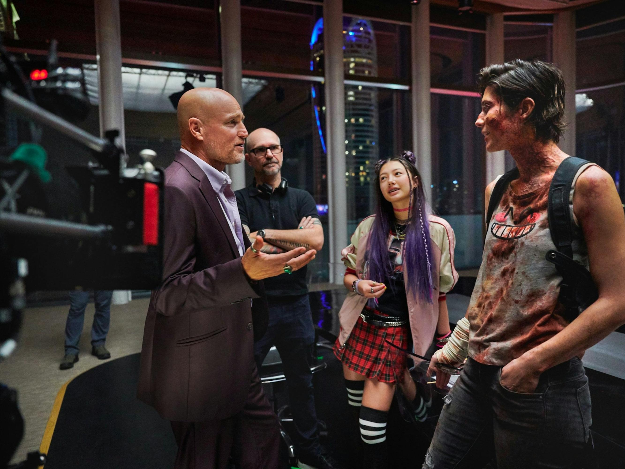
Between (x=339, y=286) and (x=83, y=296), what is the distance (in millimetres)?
3976

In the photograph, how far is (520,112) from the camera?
1.14 meters

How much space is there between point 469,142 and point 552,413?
8.12m

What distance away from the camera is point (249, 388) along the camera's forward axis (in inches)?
58.7

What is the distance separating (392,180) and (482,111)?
94cm

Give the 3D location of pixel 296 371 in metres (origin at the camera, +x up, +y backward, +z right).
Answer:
(-0.72, -2.30, -0.08)

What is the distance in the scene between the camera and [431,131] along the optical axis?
7938 millimetres

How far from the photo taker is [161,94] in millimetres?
6371

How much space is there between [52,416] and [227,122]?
7.92 feet

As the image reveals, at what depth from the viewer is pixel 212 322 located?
134 cm

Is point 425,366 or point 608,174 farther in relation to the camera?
point 425,366

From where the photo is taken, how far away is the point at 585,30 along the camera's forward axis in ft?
26.3

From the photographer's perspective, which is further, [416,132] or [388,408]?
[416,132]

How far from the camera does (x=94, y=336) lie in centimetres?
388

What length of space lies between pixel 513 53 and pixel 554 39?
29.8 inches

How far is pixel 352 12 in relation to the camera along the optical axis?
7.12 meters

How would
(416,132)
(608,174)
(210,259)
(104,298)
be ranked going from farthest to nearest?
1. (416,132)
2. (104,298)
3. (210,259)
4. (608,174)

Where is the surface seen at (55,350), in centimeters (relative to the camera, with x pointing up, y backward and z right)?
(-106, -396, -233)

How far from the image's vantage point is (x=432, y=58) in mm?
7871

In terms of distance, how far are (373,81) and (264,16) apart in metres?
2.03

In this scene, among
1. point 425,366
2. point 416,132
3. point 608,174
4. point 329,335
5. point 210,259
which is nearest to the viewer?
point 608,174

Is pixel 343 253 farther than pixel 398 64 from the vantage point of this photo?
No

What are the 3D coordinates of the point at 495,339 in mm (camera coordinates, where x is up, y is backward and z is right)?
(-279, -1157, 488)
